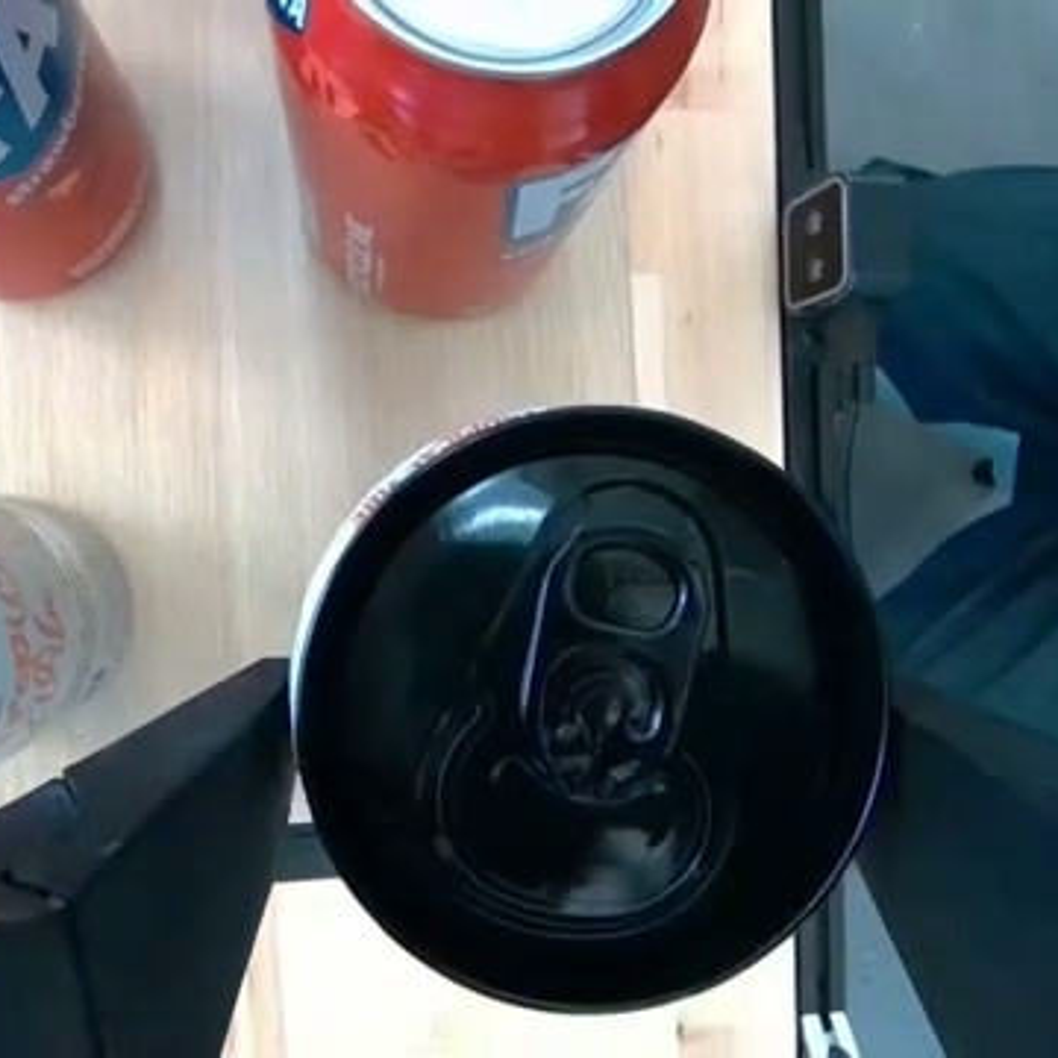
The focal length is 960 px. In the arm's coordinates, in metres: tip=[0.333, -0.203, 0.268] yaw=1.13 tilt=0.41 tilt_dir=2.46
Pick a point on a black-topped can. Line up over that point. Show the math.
Black-topped can: pixel (589, 677)
Where the gripper would land: (570, 702)
Gap right in the image: about -0.001 m
Gap up in the image: about 0.005 m
Image right, in the arm's axes = (cos(yaw), sin(yaw)) = (cos(1.13), sin(1.13)) = (0.427, 0.904)
Image up, in the arm's axes = (-sin(yaw), cos(yaw)) = (-0.904, 0.427)
Move = gap right * image right + gap up * image up = -0.001 * (0.427, 0.904) + 0.005 * (-0.904, 0.427) = (-0.005, 0.001) m
Goal = tip + move = (0.333, -0.203) + (-0.005, 0.001) = (0.328, -0.202) m
Distance to move = sqrt((-0.005)^2 + 0.001^2) = 0.005 m
Lined up already (within 0.02 m)? 0.005 < 0.02, so yes
